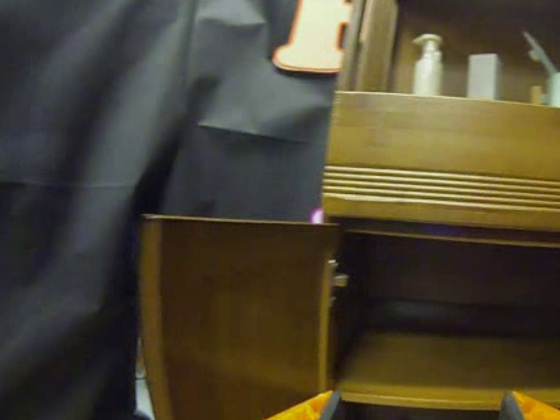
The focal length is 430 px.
The distance between the camera and the wooden shoe cabinet located at x=547, y=181 comes out to 12.8 inches.
Between the bare inner shelf located at x=521, y=372 and the bottle located at x=426, y=67, the one that comes first in depth is the bare inner shelf.
From the camera's viewpoint, the closer of point x=342, y=30 and point x=369, y=89 is point x=369, y=89.
Looking through the camera, point x=228, y=137 is about 32.5 inches away.
In this image, the depth of point x=81, y=194 is roughly 23.8 inches.
In this photo, of point x=234, y=169 and point x=122, y=92, the one closer to the camera is point x=122, y=92.
